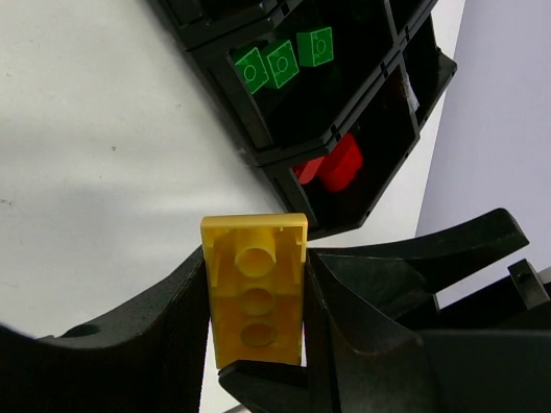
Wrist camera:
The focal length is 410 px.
Prompt: In terms of distance to the camera, which is greater: point (x=475, y=164) or point (x=124, y=204)?
Response: point (x=475, y=164)

Prompt: Give me the depth of point (x=546, y=312). No need to be exact.
Response: 15 cm

Prompt: Along the viewing direction, how far away is point (x=455, y=150)? No need to be exact.
Response: 74 cm

Prompt: How far is point (x=271, y=50) to point (x=531, y=198)? No need to be exact.
Response: 54 cm

Prompt: From the camera's point of view, is point (x=271, y=50) more than 60 cm away?
Response: no

Prompt: In terms of distance from the camera, by what margin does point (x=531, y=198) exceed point (x=283, y=78)? No need to be exact.
Response: 30 cm

